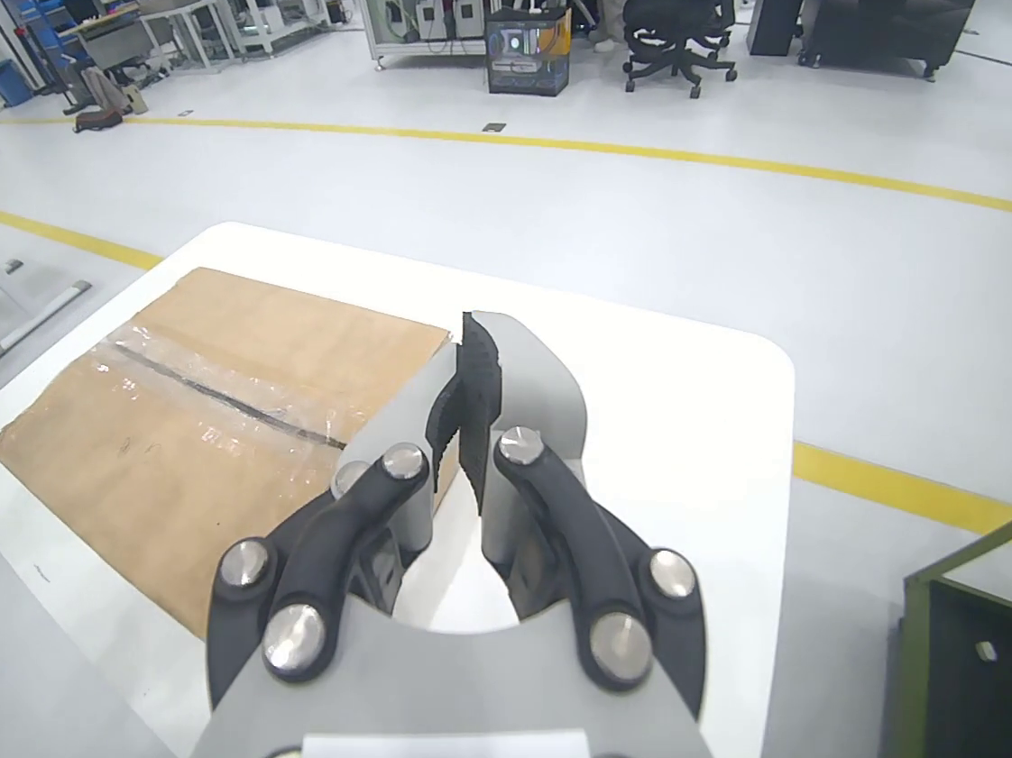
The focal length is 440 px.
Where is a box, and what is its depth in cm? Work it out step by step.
Location: (529, 47)
Edges: (487, 51), (569, 51)
Size in the image = 569 − 487 = 82 px
Physical size ≈ 51.3 cm
Distance from the camera = focal length × physical size / size in the image = 440 × 51.3 / 82 = 275.3 cm
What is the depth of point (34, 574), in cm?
42.3
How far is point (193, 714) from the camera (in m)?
0.330
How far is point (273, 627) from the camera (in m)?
0.057
